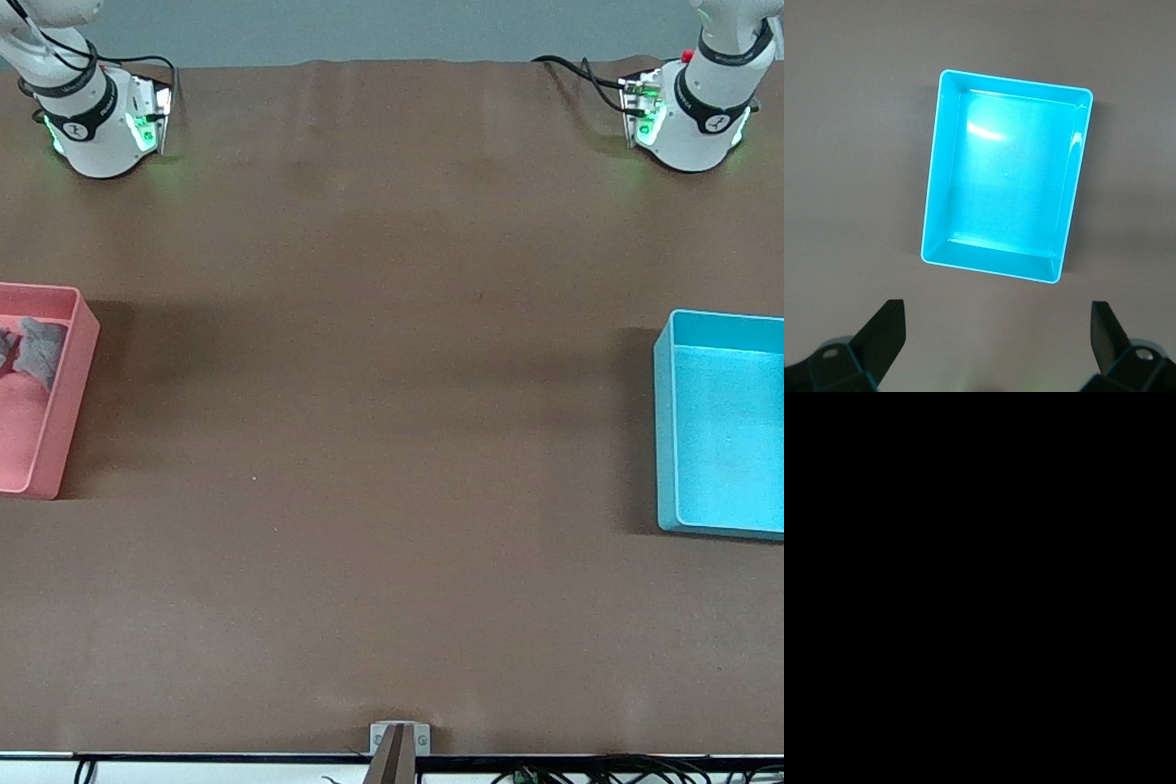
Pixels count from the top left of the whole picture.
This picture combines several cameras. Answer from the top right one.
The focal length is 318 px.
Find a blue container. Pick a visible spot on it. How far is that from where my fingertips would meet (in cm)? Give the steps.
Where the fingertips would meet: pixel (997, 319), depth ≈ 16.4 cm
Blue container: pixel (1005, 175), depth ≈ 61.1 cm
Forward = object depth − fingertip depth = 61.1 − 16.4 = 44.7 cm
Right of the fingertips ≈ -1.3 cm
Down from the fingertips ≈ -10.8 cm
Total distance = √(forward² + right² + down²) = √(44.7² + (-1.3)² + (-10.8)²) = 46.0 cm
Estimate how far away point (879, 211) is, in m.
0.634
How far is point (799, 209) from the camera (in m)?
0.641
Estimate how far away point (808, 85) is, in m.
0.601
